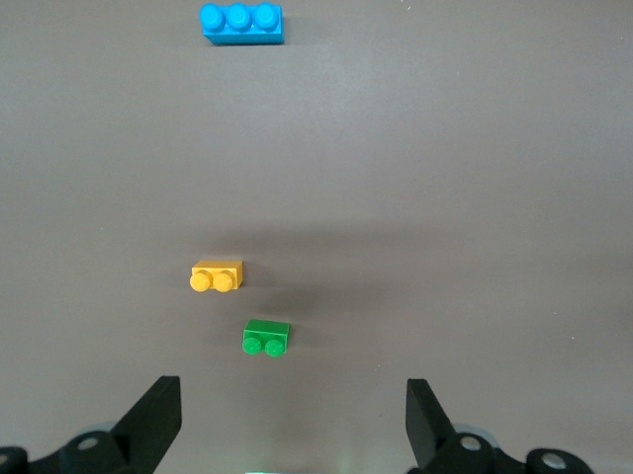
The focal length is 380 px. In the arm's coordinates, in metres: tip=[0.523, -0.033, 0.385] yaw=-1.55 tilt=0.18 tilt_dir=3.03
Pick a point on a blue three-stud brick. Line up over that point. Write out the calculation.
Blue three-stud brick: at (241, 23)
Spot straight below the gripper: (318, 212)
Offset right in the picture ≈ -0.084 m
Offset up in the picture ≈ 0.236 m
Picture right, in the arm's axes = (cos(yaw), sin(yaw)) = (cos(-1.55), sin(-1.55)) = (0.021, -1.000)
Picture up, in the arm's axes = (-sin(yaw), cos(yaw)) = (1.000, 0.021)
Move = offset right × picture right + offset up × picture up = -0.084 × (0.021, -1.000) + 0.236 × (1.000, 0.021) = (0.234, 0.089) m
Goal = tip + move = (0.523, -0.033) + (0.234, 0.089) = (0.757, 0.056) m
Length of the move = √(0.234² + 0.089²) = 0.250 m
Lined up before moving (within 0.02 m)? 0.250 ≥ 0.02, so no
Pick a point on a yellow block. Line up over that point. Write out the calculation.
Yellow block: at (217, 276)
Spot straight below the gripper: (318, 212)
Offset right in the picture ≈ -0.136 m
Offset up in the picture ≈ -0.073 m
Picture right, in the arm's axes = (cos(yaw), sin(yaw)) = (cos(-1.55), sin(-1.55)) = (0.021, -1.000)
Picture up, in the arm's axes = (-sin(yaw), cos(yaw)) = (1.000, 0.021)
Move = offset right × picture right + offset up × picture up = -0.136 × (0.021, -1.000) + (-0.073) × (1.000, 0.021) = (-0.076, 0.134) m
Goal = tip + move = (0.523, -0.033) + (-0.076, 0.134) = (0.447, 0.101) m
Length of the move = √((-0.076)² + 0.134²) = 0.154 m
Lined up before moving (within 0.02 m)? 0.154 ≥ 0.02, so no
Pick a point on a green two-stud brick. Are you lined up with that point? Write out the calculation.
Green two-stud brick: at (266, 338)
Spot straight below the gripper: (318, 212)
Offset right in the picture ≈ -0.076 m
Offset up in the picture ≈ -0.169 m
Picture right, in the arm's axes = (cos(yaw), sin(yaw)) = (cos(-1.55), sin(-1.55)) = (0.021, -1.000)
Picture up, in the arm's axes = (-sin(yaw), cos(yaw)) = (1.000, 0.021)
Move = offset right × picture right + offset up × picture up = -0.076 × (0.021, -1.000) + (-0.169) × (1.000, 0.021) = (-0.171, 0.072) m
Goal = tip + move = (0.523, -0.033) + (-0.171, 0.072) = (0.352, 0.039) m
Length of the move = √((-0.171)² + 0.072²) = 0.186 m
Lined up (within 0.02 m)? 0.186 ≥ 0.02, so no
